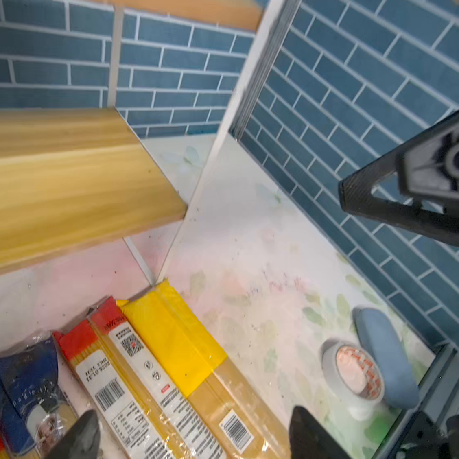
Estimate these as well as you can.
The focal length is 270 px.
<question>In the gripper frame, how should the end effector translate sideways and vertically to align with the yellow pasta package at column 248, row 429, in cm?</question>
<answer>Right by 6.7 centimetres, down by 24.3 centimetres.</answer>
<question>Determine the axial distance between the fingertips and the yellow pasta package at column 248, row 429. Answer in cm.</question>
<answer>Approximately 14.9 centimetres.</answer>
